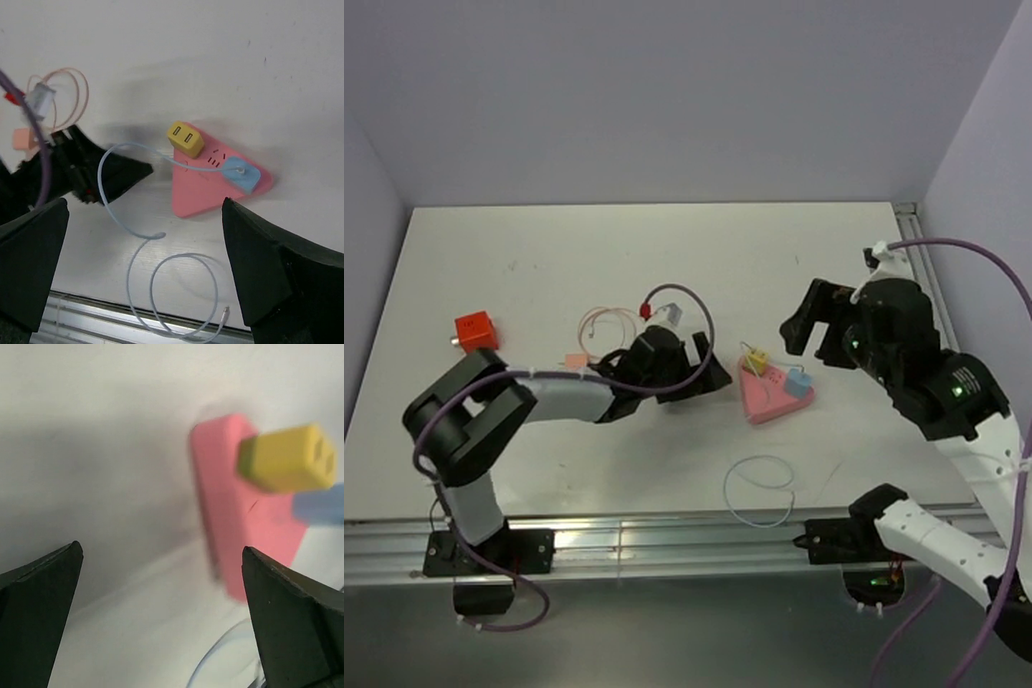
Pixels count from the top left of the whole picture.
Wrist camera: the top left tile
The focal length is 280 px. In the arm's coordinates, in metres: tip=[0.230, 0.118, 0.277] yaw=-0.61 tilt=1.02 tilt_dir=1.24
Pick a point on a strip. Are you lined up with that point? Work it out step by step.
Strip: pixel (205, 193)
Going straight down, the gripper lands at: (228, 198)
Offset right in the image: about -0.024 m
Offset up in the image: about 0.006 m
Image right, in the arm's axes = (cos(yaw), sin(yaw)) = (cos(-0.61), sin(-0.61)) = (0.820, -0.573)
Image up, in the arm's axes = (-sin(yaw), cos(yaw)) = (0.573, 0.820)
Move = offset right * image right + offset up * image up = -0.024 * (0.820, -0.573) + 0.006 * (0.573, 0.820) = (-0.016, 0.019) m
Goal = tip + move = (0.230, 0.118) + (-0.016, 0.019) = (0.214, 0.137) m
Distance to move = sqrt((-0.016)^2 + 0.019^2) = 0.025 m
Lined up (within 0.02 m)? 0.025 >= 0.02, so no
